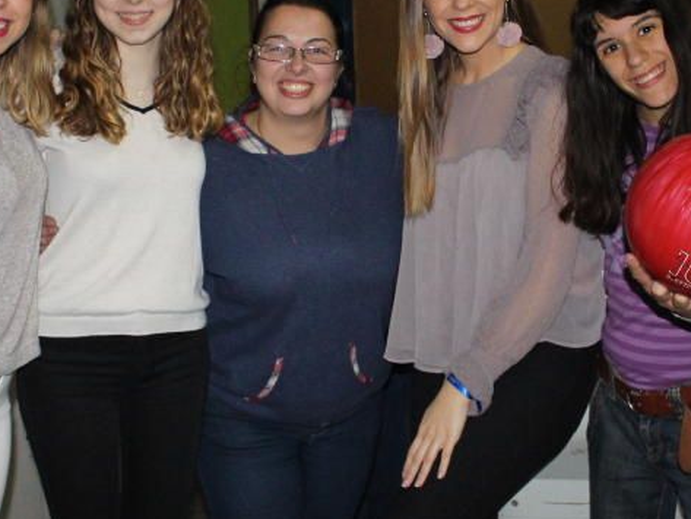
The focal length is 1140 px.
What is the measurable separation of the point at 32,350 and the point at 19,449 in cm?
164

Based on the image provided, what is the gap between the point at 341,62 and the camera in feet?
7.95

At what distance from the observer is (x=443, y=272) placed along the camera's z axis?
7.71 feet

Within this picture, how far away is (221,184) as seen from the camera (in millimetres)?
2396

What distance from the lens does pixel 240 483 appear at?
2.38 meters

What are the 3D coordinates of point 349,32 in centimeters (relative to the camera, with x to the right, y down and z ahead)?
(2, -123, 617)

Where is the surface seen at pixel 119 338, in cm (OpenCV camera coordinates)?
(-45, 16, 232)

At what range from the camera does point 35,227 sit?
2164mm

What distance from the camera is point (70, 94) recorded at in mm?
2312

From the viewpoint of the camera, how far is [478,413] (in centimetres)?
227

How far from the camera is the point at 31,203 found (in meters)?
2.14

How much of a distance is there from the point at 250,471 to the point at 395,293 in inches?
18.7

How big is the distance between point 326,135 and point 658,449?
0.95 m

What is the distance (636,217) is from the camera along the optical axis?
1887mm

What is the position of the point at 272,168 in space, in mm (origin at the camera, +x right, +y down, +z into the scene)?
(-152, -190, 2398)

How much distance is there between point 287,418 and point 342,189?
490 mm

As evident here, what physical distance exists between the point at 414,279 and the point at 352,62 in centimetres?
385

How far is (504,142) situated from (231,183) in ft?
1.88
